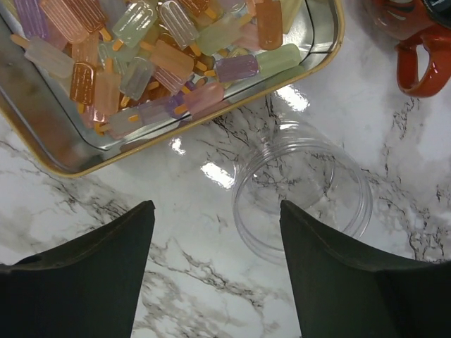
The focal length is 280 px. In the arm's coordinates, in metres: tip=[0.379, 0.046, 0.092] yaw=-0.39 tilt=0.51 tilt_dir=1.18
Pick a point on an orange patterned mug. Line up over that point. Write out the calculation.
Orange patterned mug: pixel (417, 22)
Going straight down, the gripper lands at: (219, 161)
Offset right in the image ≈ 0.104 m
Offset up in the image ≈ 0.090 m
Image right, in the arm's axes = (cos(yaw), sin(yaw)) = (cos(-0.39), sin(-0.39)) = (0.925, -0.380)
Image up, in the arm's axes = (-sin(yaw), cos(yaw)) = (0.380, 0.925)
Move = offset right * image right + offset up * image up = 0.104 * (0.925, -0.380) + 0.090 * (0.380, 0.925) = (0.130, 0.044) m
New position = tip + move = (0.379, 0.046) + (0.130, 0.044) = (0.509, 0.090) m
Distance to move = sqrt(0.130^2 + 0.044^2) = 0.137 m
Lined up to begin with (within 0.02 m)? 0.137 >= 0.02, so no
